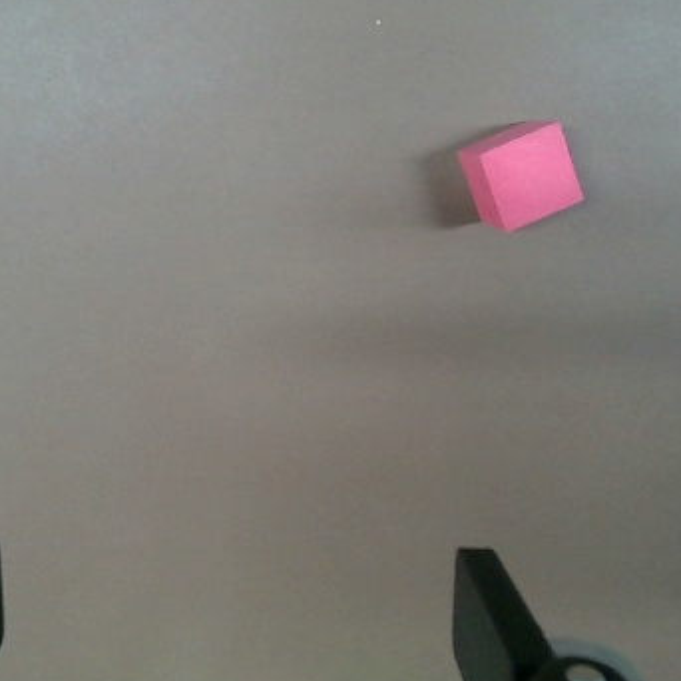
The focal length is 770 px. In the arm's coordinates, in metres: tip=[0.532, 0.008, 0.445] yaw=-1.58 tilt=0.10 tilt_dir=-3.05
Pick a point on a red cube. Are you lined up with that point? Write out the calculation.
Red cube: pixel (524, 174)
Where the gripper would land: (258, 270)
Error right in the picture ≈ 0.188 m
Error up in the picture ≈ 0.073 m
Picture right, in the arm's axes = (cos(yaw), sin(yaw)) = (cos(-1.58), sin(-1.58)) = (-0.009, -1.000)
Picture up, in the arm's axes = (-sin(yaw), cos(yaw)) = (1.000, -0.009)
Move = error right * picture right + error up * picture up = 0.188 * (-0.009, -1.000) + 0.073 * (1.000, -0.009) = (0.071, -0.189) m
Target = tip + move = (0.532, 0.008) + (0.071, -0.189) = (0.603, -0.181) m
Distance to move = sqrt(0.071^2 + (-0.189)^2) = 0.202 m
Lined up (within 0.02 m)? 0.202 >= 0.02, so no
